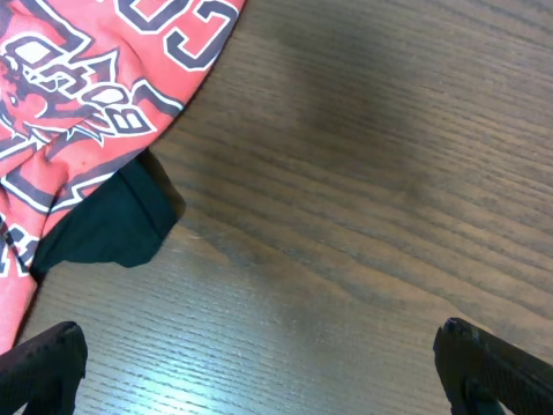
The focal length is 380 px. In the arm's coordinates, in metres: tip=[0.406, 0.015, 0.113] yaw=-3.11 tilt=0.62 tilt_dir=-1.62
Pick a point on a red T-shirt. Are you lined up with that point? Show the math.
Red T-shirt: at (42, 86)
Where the gripper would land if lowered straight down: (246, 301)
Error right in the image ≈ -0.113 m
Error up in the image ≈ 0.115 m
Image right, in the arm's axes = (cos(yaw), sin(yaw)) = (cos(-3.11), sin(-3.11)) = (-1.000, -0.032)
Image up, in the arm's axes = (-sin(yaw), cos(yaw)) = (0.032, -1.000)
Move = error right × image right + error up × image up = -0.113 × (-1.000, -0.032) + 0.115 × (0.032, -1.000) = (0.117, -0.111) m
New position = tip + move = (0.406, 0.015) + (0.117, -0.111) = (0.523, -0.096) m
Distance to move = √(0.117² + (-0.111)²) = 0.161 m
Lined up (within 0.02 m)? 0.161 ≥ 0.02, so no
